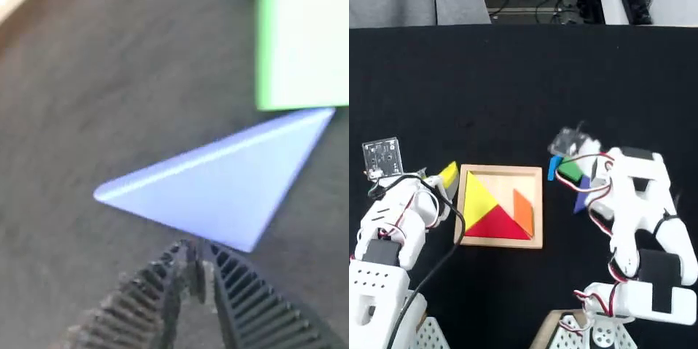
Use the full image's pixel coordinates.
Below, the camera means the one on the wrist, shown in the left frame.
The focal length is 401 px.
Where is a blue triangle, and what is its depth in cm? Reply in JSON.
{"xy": [215, 195], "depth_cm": 11.4}
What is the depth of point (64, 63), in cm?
10.6
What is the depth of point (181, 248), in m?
0.12
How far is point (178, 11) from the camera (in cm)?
10.2
